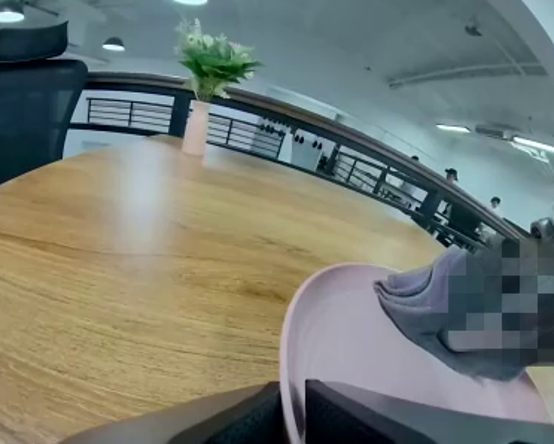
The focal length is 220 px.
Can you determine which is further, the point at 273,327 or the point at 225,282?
the point at 225,282

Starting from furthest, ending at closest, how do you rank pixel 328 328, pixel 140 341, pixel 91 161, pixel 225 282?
pixel 91 161
pixel 225 282
pixel 328 328
pixel 140 341

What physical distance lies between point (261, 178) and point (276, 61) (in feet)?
18.04

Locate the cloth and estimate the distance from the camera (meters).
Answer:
[438, 312], 0.146 meters

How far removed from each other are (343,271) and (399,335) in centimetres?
7.2

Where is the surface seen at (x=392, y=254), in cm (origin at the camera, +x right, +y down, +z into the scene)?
(20.3, 5.1, 36.3)

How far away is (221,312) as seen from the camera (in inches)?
5.58

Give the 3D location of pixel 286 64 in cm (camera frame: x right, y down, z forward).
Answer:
(18.1, -359.4, 477.9)

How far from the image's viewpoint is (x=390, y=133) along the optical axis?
5.19 meters

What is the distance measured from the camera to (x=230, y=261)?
19.9 centimetres

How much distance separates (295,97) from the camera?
17.520 feet

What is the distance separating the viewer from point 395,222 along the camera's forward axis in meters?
0.64

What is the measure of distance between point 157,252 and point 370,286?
0.638ft

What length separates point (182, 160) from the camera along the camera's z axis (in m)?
0.49

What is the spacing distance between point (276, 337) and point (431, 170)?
1.18m

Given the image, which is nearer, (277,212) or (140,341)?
(140,341)

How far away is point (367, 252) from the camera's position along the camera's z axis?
325 millimetres

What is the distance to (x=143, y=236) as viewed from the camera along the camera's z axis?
0.20 m
